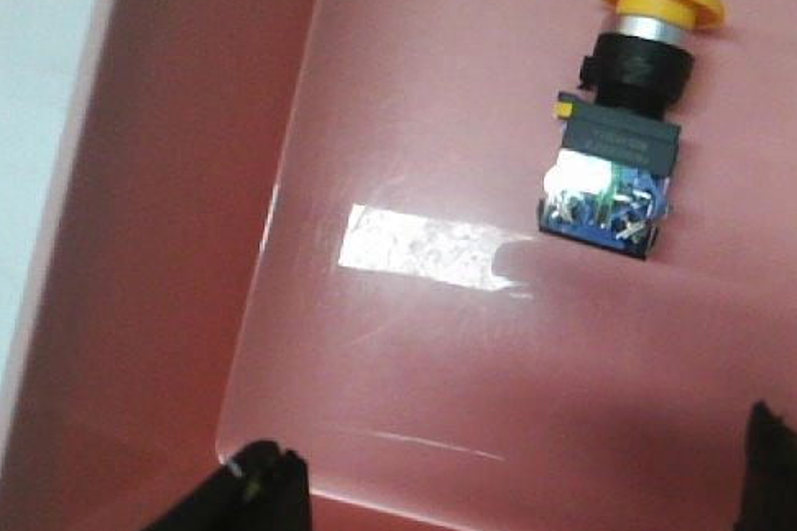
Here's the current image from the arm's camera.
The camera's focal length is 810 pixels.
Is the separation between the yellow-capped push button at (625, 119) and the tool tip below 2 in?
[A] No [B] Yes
A
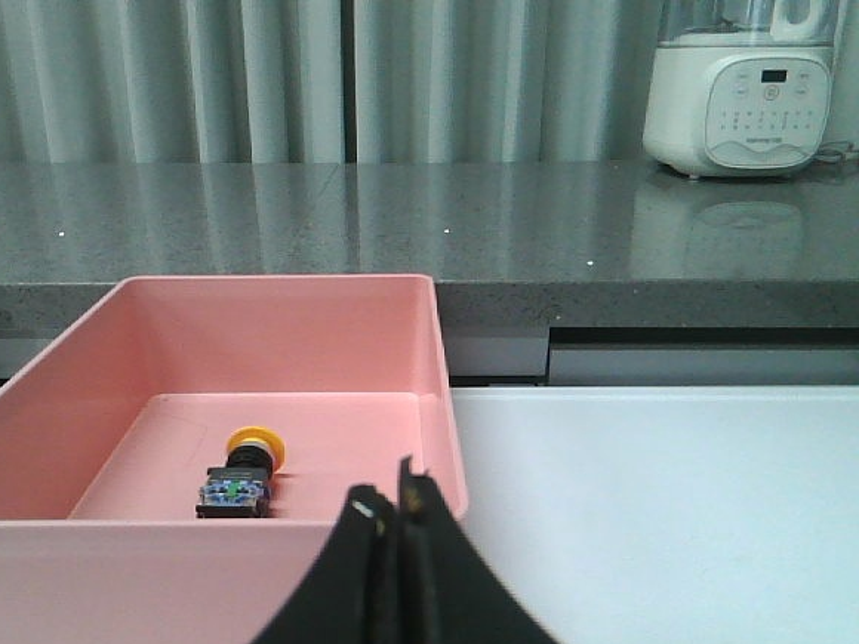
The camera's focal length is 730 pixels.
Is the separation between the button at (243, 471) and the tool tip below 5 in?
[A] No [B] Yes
A
